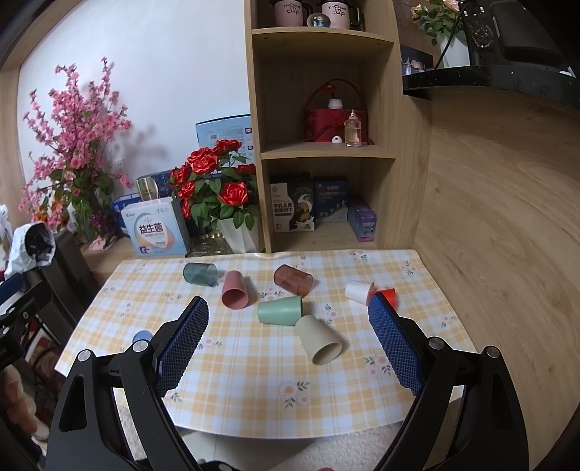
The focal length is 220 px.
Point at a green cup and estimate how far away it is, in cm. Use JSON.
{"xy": [280, 310], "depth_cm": 48.0}
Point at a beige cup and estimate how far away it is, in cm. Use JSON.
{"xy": [319, 339], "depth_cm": 39.7}
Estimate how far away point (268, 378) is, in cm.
38.7
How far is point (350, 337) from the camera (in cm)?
46.0
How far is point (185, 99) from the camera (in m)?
0.76
